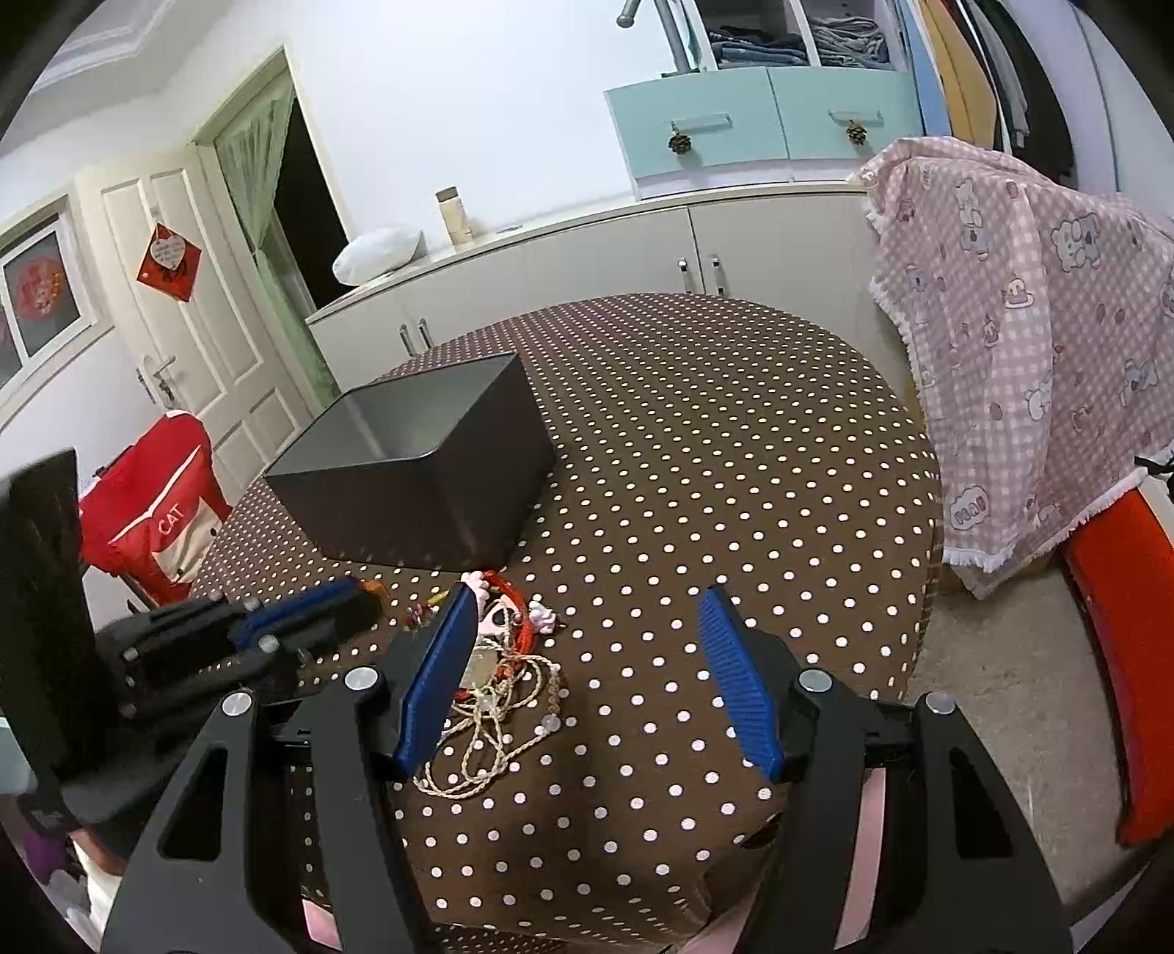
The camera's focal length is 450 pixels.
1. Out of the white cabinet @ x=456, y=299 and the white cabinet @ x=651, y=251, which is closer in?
the white cabinet @ x=651, y=251
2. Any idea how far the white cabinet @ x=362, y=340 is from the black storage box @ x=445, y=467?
about 123.0 cm
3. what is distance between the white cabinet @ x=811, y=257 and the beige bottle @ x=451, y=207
about 104.7 cm
